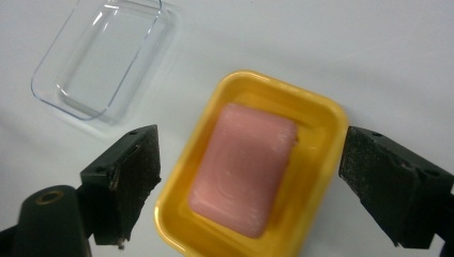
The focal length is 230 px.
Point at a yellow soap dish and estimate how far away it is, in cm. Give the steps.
Position in the image: (197, 237)
Endpoints: (187, 146), (318, 203)
Size in pixels = sqrt((318 - 187)^2 + (203 - 146)^2) = 143 px
Real size: about 9.2 cm
Distance = focal length * real size / size in pixels = 230 * 9.2 / 143 = 14.8 cm
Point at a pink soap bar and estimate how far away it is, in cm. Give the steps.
Position in the image: (243, 165)
Endpoints: (222, 223), (262, 112)
Size in pixels = sqrt((262 - 222)^2 + (223 - 112)^2) = 118 px
Real size: about 7.4 cm
Distance = focal length * real size / size in pixels = 230 * 7.4 / 118 = 14.4 cm
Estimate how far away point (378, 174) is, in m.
0.076
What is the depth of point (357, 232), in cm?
16.0
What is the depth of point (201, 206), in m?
0.146
